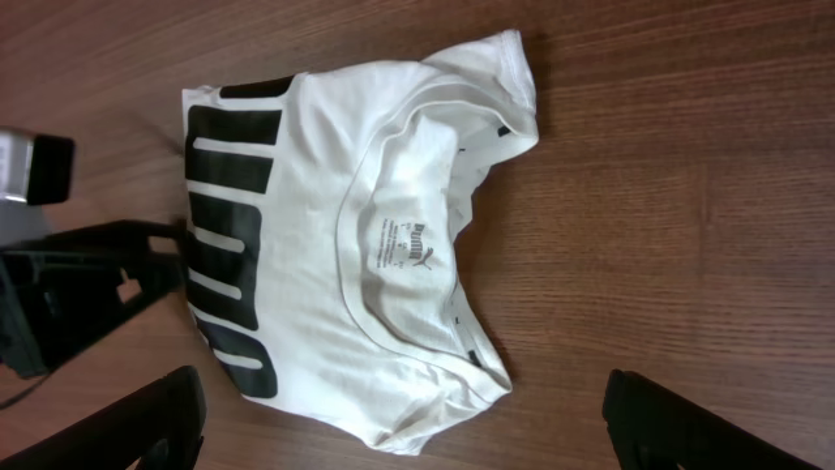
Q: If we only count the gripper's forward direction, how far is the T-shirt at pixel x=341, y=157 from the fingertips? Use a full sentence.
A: In the pointing direction, the distance still to close between the jaws and the T-shirt is 165 mm.
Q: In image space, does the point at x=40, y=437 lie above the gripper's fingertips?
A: No.
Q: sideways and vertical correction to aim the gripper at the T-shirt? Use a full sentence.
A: The in-plane displacement between the gripper axis and the T-shirt amounts to 42 mm left and 11 mm up.
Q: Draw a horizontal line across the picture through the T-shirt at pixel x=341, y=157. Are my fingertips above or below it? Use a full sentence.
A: The fingertips appear below the T-shirt at pixel x=341, y=157 in the picture.
